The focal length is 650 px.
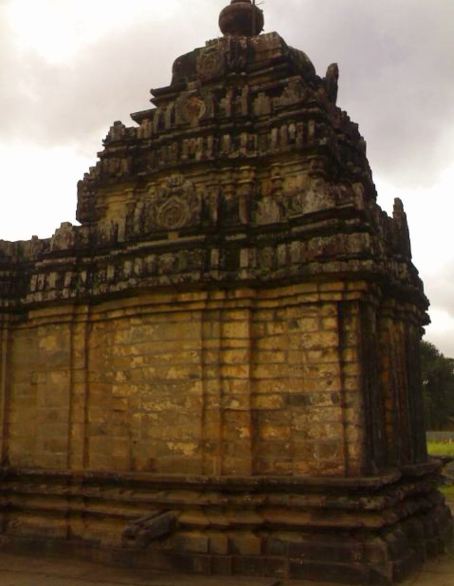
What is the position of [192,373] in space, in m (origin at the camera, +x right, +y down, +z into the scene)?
(-0.52, 1.22, 9.83)

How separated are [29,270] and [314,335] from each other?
597cm

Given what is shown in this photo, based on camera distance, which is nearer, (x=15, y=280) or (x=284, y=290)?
(x=284, y=290)

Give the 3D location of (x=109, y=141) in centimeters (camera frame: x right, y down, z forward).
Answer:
(-231, -298, 1283)

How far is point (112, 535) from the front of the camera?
977 cm

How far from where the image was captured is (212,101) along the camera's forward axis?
1206 centimetres

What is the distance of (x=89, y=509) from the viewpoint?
33.2ft

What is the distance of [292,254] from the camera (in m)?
9.61

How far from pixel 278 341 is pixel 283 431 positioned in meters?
1.32

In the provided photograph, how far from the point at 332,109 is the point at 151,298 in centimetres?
558

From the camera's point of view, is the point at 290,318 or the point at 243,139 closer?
the point at 290,318

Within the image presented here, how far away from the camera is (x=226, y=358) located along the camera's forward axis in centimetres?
973

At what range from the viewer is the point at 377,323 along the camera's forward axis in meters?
10.7

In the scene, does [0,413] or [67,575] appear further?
[0,413]

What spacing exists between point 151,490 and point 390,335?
4575 mm

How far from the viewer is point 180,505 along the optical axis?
366 inches

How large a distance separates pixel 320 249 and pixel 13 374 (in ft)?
20.7

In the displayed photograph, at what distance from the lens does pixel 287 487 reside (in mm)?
8883

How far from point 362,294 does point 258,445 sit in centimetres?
264

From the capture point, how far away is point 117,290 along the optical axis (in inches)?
416

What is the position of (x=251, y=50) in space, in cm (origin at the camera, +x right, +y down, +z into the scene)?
(47, -474, 1277)
